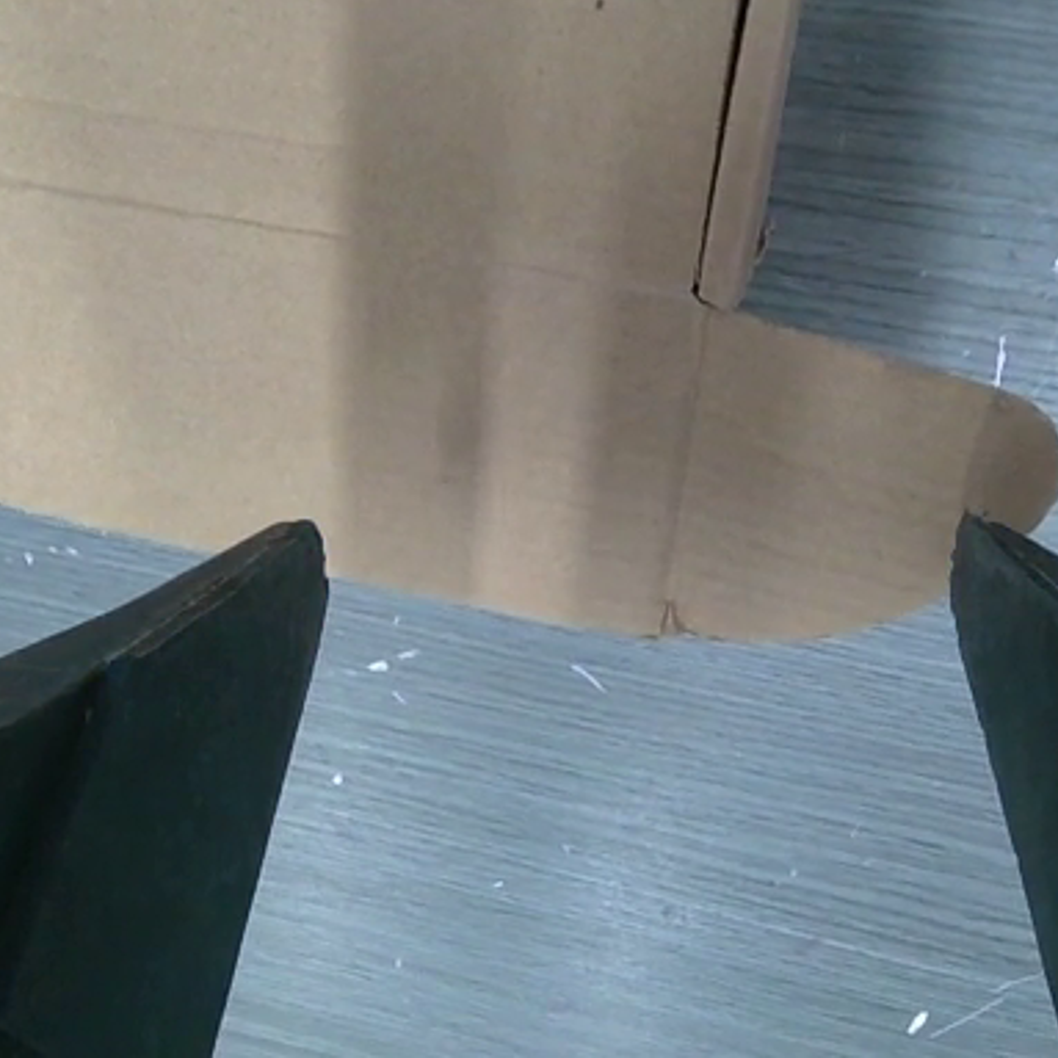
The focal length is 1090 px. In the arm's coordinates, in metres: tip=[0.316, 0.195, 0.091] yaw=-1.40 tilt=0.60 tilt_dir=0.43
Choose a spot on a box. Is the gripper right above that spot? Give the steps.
Box: at (280, 111)
Where the gripper would land: (645, 498)
Error right in the image ≈ -0.051 m
Error up in the image ≈ 0.056 m
Image right, in the arm's axes = (cos(yaw), sin(yaw)) = (cos(-1.40), sin(-1.40)) = (0.170, -0.985)
Image up, in the arm's axes = (-sin(yaw), cos(yaw)) = (0.985, 0.170)
Move = error right * image right + error up * image up = -0.051 * (0.170, -0.985) + 0.056 * (0.985, 0.170) = (0.046, 0.060) m
Target = tip + move = (0.316, 0.195) + (0.046, 0.060) = (0.362, 0.255) m
Length of the move = sqrt(0.046^2 + 0.060^2) = 0.076 m
Lined up (within 0.02 m)? 0.076 >= 0.02, so no
